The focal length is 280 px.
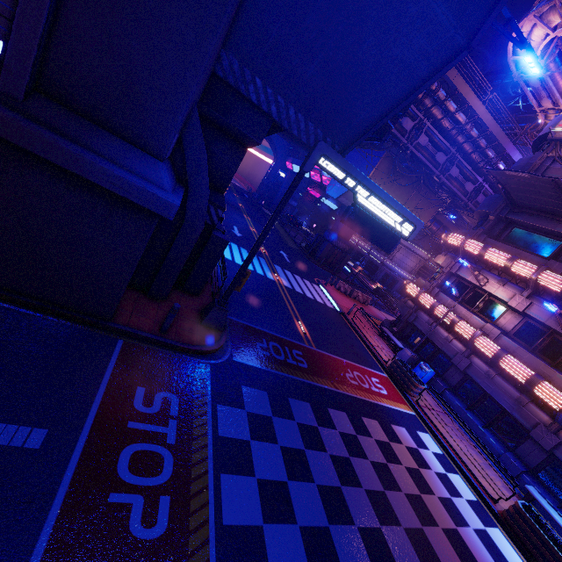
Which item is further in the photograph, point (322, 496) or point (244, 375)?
point (244, 375)

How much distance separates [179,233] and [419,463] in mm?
12208

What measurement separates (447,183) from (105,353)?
30.9 meters

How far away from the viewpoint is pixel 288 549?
5.64m

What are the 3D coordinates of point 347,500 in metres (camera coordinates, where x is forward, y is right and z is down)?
(7.43, 1.75, 5.82)

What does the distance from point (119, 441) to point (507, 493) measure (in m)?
15.9

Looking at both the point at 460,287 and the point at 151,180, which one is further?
the point at 460,287

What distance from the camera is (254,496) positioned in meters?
6.15

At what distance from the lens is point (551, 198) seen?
15.3 m

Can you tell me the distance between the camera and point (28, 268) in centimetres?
666

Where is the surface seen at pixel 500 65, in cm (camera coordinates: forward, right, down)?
(7269, 5667, -5576)

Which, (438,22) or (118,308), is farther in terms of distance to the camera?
(118,308)

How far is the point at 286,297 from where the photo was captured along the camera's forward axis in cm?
1825

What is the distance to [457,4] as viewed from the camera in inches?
251

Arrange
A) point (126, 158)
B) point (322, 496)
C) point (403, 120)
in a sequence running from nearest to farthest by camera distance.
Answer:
point (126, 158) < point (322, 496) < point (403, 120)

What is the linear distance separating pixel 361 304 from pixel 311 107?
2223cm

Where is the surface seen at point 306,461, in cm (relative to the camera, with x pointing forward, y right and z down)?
(777, 69, 499)

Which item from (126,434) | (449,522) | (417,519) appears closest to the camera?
(126,434)

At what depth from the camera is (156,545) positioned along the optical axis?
458 centimetres

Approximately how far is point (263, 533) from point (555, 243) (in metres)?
21.0

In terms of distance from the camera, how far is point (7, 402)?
16.6 feet

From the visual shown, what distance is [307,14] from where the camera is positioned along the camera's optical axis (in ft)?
22.7

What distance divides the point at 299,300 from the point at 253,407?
11.2 metres
